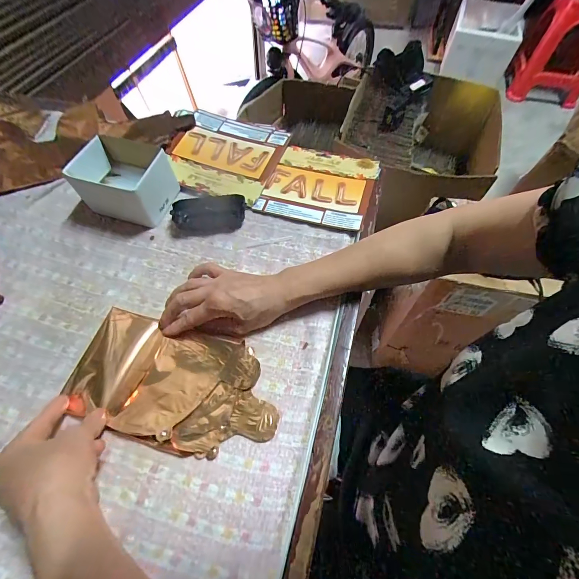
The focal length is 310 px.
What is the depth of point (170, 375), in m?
0.358
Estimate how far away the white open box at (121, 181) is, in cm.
48.3
